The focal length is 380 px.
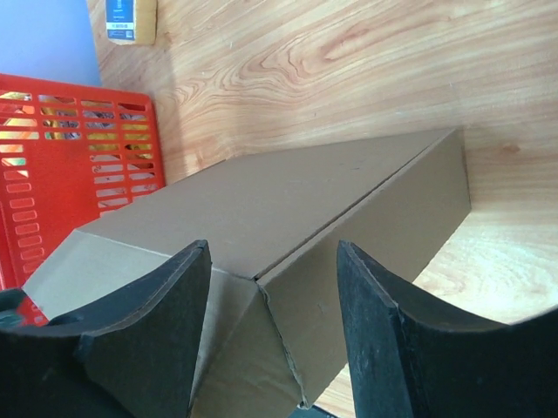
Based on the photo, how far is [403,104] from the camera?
0.28 metres

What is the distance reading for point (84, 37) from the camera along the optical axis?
0.75m

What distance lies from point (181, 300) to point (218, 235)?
8.0cm

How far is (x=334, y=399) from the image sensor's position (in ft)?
1.29

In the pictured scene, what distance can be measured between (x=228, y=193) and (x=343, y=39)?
0.16 metres

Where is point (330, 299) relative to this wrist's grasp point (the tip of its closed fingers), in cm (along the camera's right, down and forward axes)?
(3.0, 2.0, 0.6)

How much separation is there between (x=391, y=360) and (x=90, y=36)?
887mm

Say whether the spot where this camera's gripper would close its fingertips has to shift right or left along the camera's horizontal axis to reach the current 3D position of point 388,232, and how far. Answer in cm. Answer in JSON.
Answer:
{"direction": "right", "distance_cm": 6.3}

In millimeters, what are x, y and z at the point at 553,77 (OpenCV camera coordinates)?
(156, -75, 213)

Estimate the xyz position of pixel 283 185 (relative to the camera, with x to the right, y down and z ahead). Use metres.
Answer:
(0.003, -0.016, 0.245)

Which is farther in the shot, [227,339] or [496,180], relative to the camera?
[496,180]

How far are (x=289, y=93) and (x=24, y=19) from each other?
63.2cm

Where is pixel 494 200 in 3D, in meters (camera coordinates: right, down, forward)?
(0.142, -0.005, 0.247)

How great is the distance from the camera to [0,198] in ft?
1.37

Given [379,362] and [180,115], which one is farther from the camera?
[180,115]

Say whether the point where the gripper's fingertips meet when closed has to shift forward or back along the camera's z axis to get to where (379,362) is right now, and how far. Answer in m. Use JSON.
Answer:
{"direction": "back", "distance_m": 0.063}

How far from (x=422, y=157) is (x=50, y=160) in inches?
17.38

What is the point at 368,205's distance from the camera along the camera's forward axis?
0.17m

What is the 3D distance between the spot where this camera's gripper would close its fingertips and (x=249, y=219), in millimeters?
50

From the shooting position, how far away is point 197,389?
0.12 metres

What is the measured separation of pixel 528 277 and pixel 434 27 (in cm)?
17.7

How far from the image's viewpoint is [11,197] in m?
0.43

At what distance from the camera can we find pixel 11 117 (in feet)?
1.40

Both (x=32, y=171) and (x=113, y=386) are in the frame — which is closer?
(x=113, y=386)

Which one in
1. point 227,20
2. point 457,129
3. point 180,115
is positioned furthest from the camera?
point 180,115

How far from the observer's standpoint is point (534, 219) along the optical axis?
23.2 centimetres

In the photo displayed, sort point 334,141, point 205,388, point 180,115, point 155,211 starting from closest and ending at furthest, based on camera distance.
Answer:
point 205,388 < point 155,211 < point 334,141 < point 180,115
